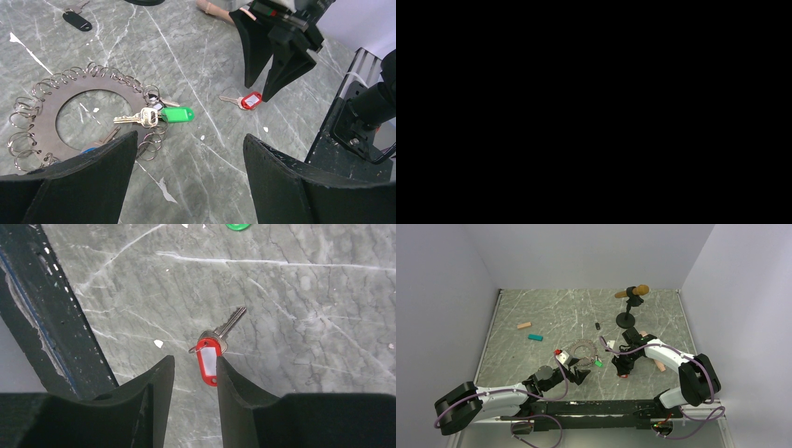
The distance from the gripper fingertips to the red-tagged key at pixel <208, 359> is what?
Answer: 3.8 cm from the fingertips.
